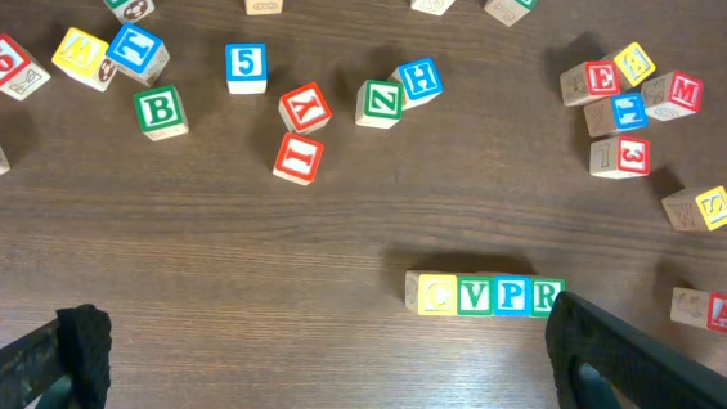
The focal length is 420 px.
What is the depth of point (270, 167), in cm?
33.9
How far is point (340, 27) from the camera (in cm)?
36.1
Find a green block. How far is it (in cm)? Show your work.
Location: (474, 284)
Opposite edges: (476, 277), (476, 315)
Apparent size = 315 - 277 = 38 px
Physical size: about 2.9 cm
Depth = focal length * physical size / apparent size = 420 * 2.9 / 38 = 32.1 cm
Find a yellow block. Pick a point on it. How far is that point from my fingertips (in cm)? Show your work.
Where the fingertips would meet: at (311, 326), depth: about 9.5 cm
Yellow block: at (79, 55), depth: about 29.9 cm
Ahead = object depth - fingertip depth = 29.9 - 9.5 = 20.4 cm
Right of the fingertips: about -16.9 cm
Down from the fingertips: about -12.2 cm
Total distance = sqrt(ahead^2 + right^2 + down^2) = sqrt(20.4^2 + (-16.9)^2 + (-12.2)^2) = 29.2 cm
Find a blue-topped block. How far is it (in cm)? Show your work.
Location: (514, 286)
Opposite edges: (512, 275), (512, 315)
Apparent size = 315 - 275 = 40 px
Physical size: about 3.0 cm
Depth = focal length * physical size / apparent size = 420 * 3.0 / 40 = 31.5 cm
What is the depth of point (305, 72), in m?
0.352
